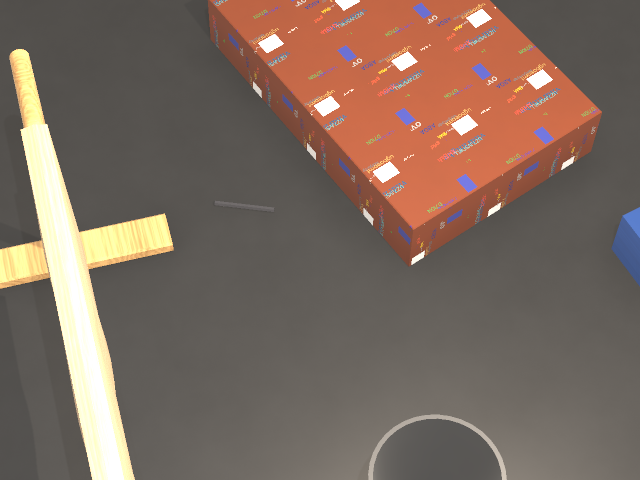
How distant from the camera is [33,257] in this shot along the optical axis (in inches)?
46.26

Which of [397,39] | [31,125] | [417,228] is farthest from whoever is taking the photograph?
[397,39]

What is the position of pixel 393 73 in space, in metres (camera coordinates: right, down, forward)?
(0.058, -0.132, 1.217)

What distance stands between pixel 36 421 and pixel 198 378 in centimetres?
12.2

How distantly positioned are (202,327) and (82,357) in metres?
0.307

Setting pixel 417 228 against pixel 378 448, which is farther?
pixel 417 228

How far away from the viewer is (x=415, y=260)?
1.187 meters

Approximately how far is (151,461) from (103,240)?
185mm

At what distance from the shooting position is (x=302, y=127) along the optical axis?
4.024 feet

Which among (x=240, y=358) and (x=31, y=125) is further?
(x=240, y=358)

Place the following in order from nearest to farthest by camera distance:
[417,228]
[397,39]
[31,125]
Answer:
1. [31,125]
2. [417,228]
3. [397,39]

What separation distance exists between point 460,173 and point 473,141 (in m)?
0.032

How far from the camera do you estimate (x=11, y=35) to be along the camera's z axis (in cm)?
130.3

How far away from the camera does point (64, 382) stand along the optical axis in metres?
1.133

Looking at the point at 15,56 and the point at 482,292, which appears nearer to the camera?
the point at 15,56

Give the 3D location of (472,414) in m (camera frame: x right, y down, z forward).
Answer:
(0.112, 0.128, 1.124)

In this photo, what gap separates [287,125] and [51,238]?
0.391 metres

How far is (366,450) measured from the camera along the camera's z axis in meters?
1.108

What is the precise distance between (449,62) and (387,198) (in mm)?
140

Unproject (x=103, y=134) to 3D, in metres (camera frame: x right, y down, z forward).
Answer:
(-0.177, -0.086, 1.251)

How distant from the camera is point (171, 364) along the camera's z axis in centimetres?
114.2

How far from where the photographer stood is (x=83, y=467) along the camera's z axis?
1098 mm

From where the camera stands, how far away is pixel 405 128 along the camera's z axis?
1189 mm
